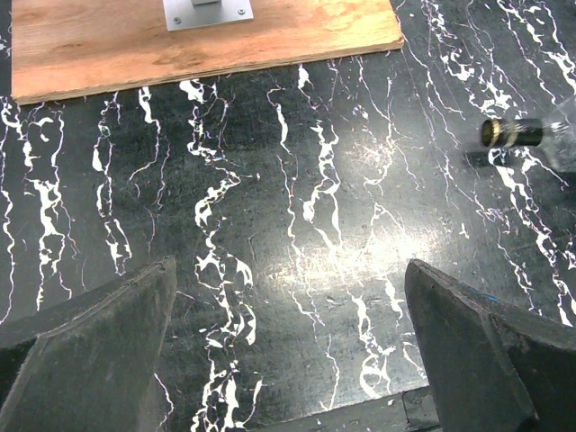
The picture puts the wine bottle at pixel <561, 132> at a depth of 385 mm.
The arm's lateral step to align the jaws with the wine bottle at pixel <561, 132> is 268 mm to the right.
